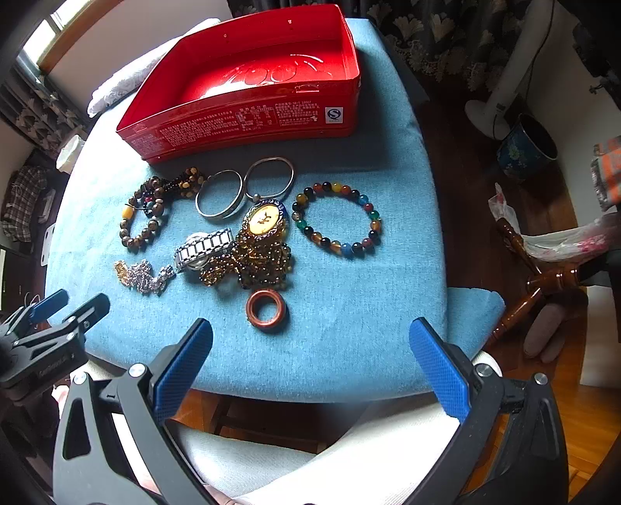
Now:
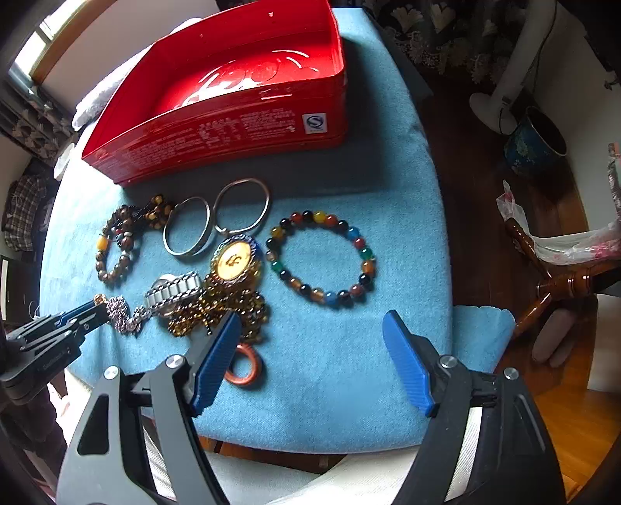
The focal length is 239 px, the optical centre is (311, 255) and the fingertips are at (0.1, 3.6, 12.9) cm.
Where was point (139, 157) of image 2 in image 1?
[176, 134]
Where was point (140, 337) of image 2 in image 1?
[164, 295]
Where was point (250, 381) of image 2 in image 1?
[274, 324]
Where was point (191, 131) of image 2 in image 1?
[230, 113]
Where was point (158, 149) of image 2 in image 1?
[196, 128]
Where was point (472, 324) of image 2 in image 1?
[464, 300]
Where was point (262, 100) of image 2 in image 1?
[296, 93]
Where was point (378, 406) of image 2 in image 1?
[388, 345]
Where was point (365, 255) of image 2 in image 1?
[373, 217]
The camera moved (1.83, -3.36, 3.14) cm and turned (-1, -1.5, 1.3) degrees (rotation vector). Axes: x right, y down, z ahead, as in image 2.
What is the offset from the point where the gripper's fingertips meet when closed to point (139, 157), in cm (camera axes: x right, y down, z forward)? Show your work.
In image 1: (176, 134)
Lens distortion: too large to triangulate
Estimated depth ≈ 15.1 cm
Right of the camera ≈ -14.6 cm
Down from the camera ≈ -8.3 cm
Offset = (right, down, depth) - fingertips = (-14.6, -8.3, 15.1) - (0.1, 3.6, 12.9) = (-14.7, -11.9, 2.2) cm
Would closing now pinch that exact spot? no
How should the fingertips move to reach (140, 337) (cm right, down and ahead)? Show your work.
In image 1: (164, 295)
Lens distortion: too large to triangulate
Estimated depth ≈ 15.3 cm
Right of the camera ≈ -14.3 cm
Down from the camera ≈ 6.9 cm
Offset = (right, down, depth) - fingertips = (-14.3, 6.9, 15.3) - (0.1, 3.6, 12.9) = (-14.4, 3.3, 2.4) cm
Would closing now pinch that exact spot? no
